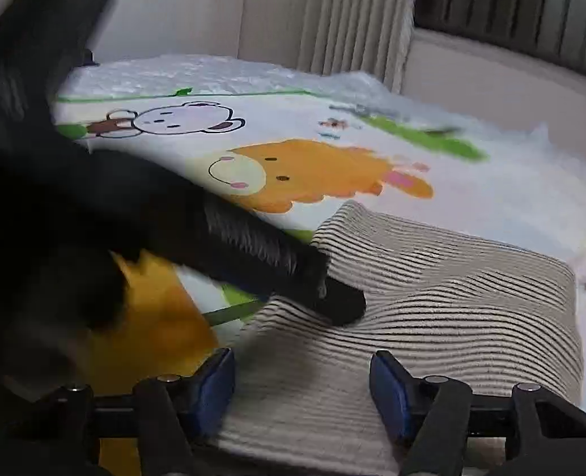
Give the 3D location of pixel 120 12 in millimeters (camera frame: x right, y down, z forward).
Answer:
(-697, -921, 1436)

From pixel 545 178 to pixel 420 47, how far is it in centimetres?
159.6

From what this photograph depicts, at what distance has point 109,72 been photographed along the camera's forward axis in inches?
41.83

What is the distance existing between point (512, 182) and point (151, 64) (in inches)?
44.86

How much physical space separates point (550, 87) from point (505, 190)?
5.089ft

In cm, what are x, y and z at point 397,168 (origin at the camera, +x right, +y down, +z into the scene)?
(13.4, -9.0, 52.6)

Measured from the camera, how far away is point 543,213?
0.495 metres

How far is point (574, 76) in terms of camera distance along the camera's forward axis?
1.537m

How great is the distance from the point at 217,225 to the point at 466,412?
73 millimetres

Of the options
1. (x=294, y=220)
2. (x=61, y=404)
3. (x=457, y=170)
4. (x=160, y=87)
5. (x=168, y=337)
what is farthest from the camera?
(x=160, y=87)

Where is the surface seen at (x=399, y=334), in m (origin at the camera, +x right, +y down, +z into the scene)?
(0.039, 0.035, 0.146)

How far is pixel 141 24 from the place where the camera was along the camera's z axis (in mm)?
1526

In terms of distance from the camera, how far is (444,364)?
0.134 metres

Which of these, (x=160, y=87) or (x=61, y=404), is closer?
(x=61, y=404)

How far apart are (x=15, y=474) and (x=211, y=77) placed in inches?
44.24

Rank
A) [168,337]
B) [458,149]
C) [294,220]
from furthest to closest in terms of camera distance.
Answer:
[458,149] > [294,220] > [168,337]

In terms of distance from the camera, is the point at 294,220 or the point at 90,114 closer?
the point at 294,220

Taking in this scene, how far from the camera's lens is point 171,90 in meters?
0.837

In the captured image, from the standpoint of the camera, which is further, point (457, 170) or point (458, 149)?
point (458, 149)

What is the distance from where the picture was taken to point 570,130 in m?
1.610

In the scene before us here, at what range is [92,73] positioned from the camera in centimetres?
104.0

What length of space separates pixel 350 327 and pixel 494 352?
0.175ft

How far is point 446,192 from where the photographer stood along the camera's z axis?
1.586ft
